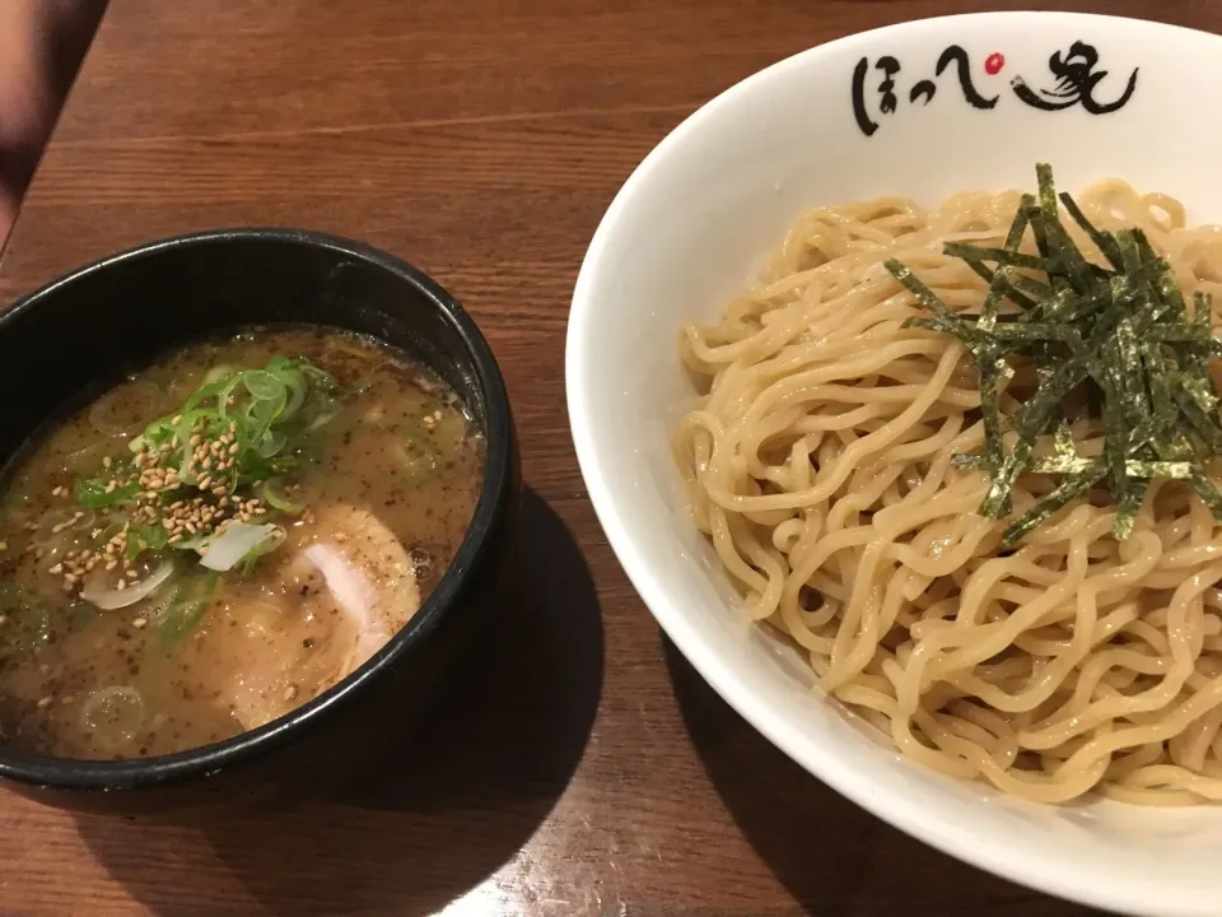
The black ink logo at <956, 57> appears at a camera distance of 377 mm.
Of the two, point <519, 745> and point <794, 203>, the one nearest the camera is point <519, 745>.
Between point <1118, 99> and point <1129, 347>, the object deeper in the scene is point <1118, 99>.
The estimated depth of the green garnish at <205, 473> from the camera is 337 mm.
